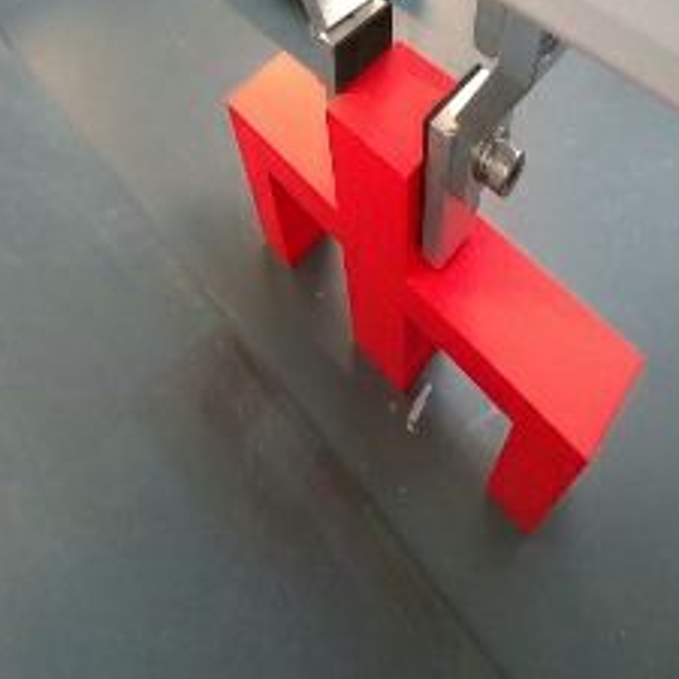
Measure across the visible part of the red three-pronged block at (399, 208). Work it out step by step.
True size ≈ 16.6 cm
Opposite edges: (271, 64), (602, 436)
Size in the image = √((602 − 271)² + (436 − 64)²) = 498 px
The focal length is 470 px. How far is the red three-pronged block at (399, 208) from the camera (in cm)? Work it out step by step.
Depth = focal length × true size ÷ size in the image = 470 × 16.6 ÷ 498 = 15.7 cm
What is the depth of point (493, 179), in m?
0.12
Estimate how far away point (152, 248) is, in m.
0.22
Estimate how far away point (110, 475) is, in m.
0.13
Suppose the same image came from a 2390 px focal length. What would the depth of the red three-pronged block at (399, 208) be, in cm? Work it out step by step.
Depth = focal length × true size ÷ size in the image = 2390 × 16.6 ÷ 498 = 79.7 cm
